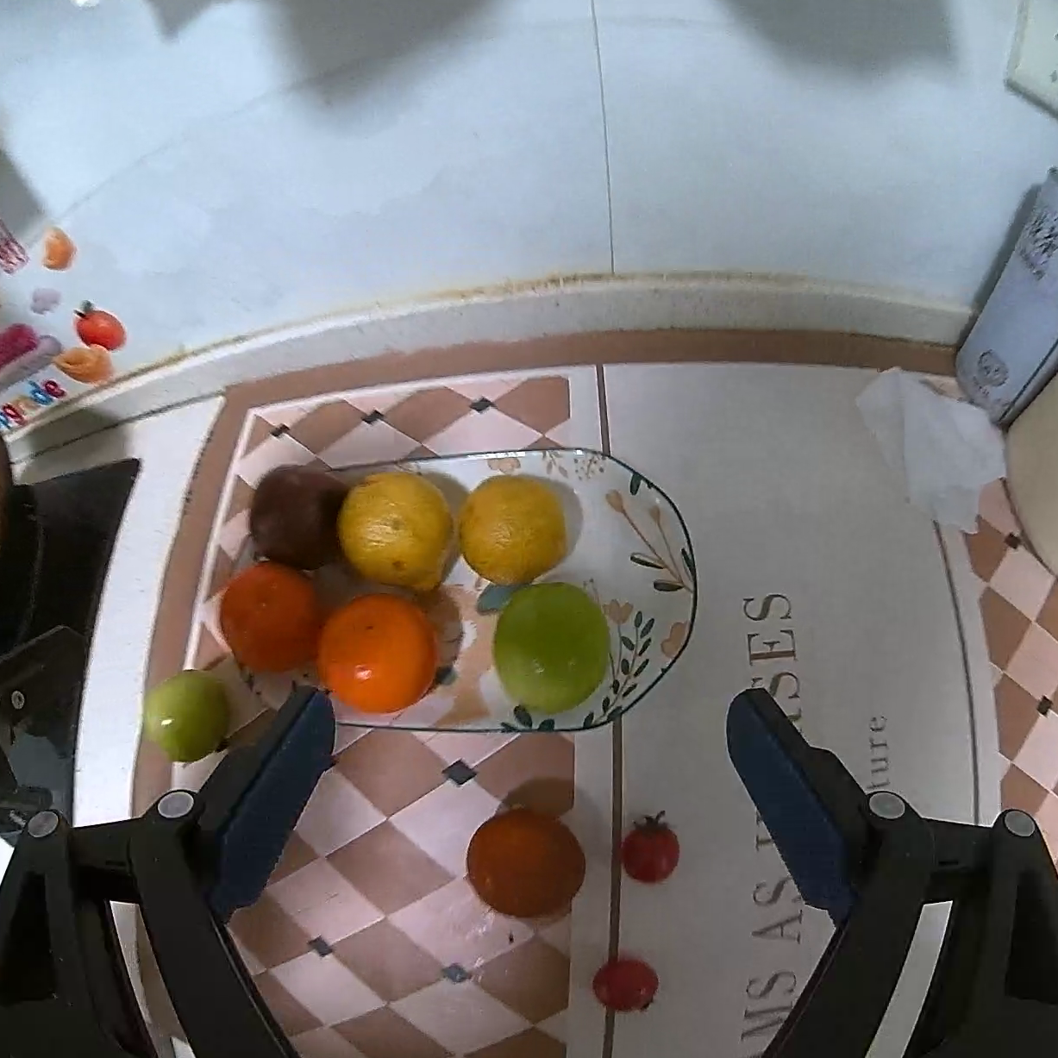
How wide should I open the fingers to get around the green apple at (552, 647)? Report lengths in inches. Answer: 2.1 inches
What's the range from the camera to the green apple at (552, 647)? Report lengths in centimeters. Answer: 22.9 centimeters
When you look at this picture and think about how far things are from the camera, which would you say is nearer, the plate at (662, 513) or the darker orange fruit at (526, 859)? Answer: The darker orange fruit
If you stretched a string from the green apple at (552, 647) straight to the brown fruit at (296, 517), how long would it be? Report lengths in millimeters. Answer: 151 millimeters
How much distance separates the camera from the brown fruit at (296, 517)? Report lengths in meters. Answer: 0.265 meters
